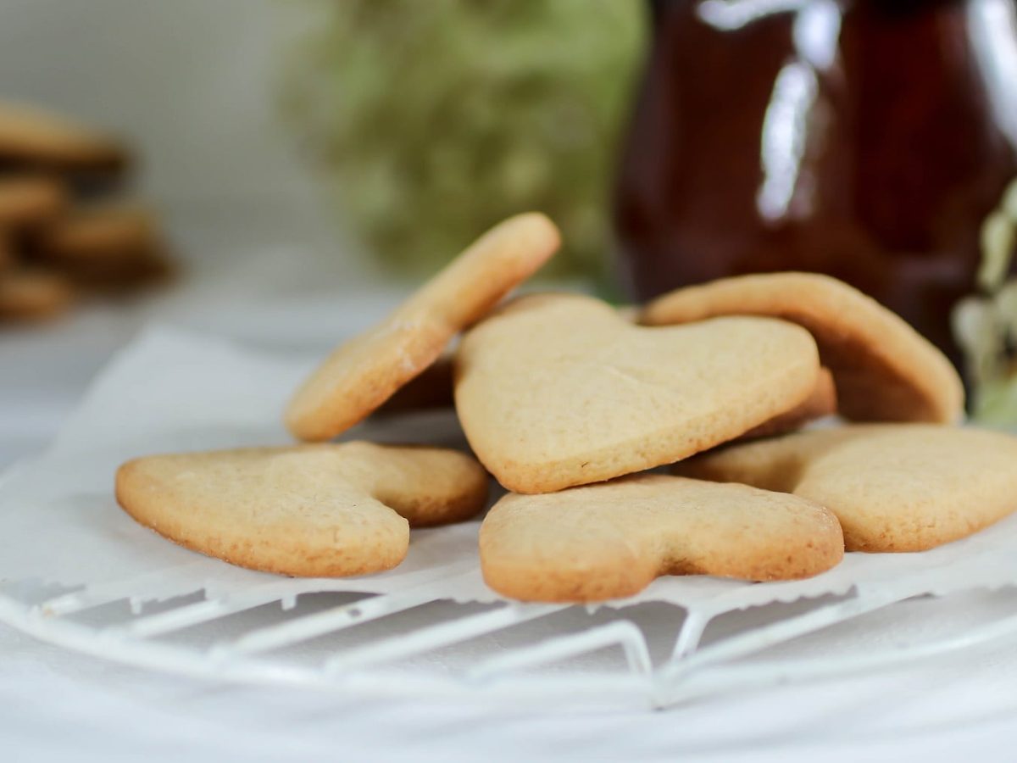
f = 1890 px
Along its longest axis, how long is the shortbread cookie at pixel (302,503) (centimetres)? No need to be exact. Write numbers in words.
Six centimetres.
